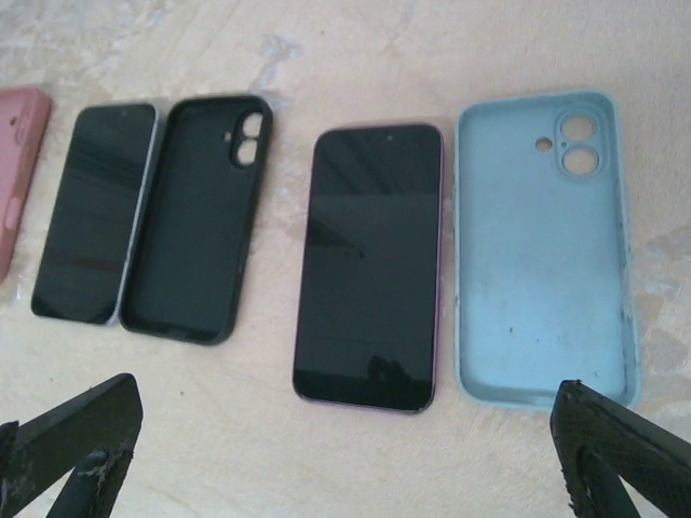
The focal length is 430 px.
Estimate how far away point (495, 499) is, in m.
0.185
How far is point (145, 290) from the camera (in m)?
0.252
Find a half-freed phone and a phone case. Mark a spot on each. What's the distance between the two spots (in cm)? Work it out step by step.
Half-freed phone: at (365, 342), depth ≈ 21.0 cm
Phone case: at (545, 318), depth ≈ 19.6 cm
Offset across the image ≈ 8.4 cm
Depth offset = 21.0 − 19.6 = 1.4 cm
Total distance = √(offset across the image² + depth offset²) = √(8.4² + 1.4²) = 8.5 cm
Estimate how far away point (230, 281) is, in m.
0.238
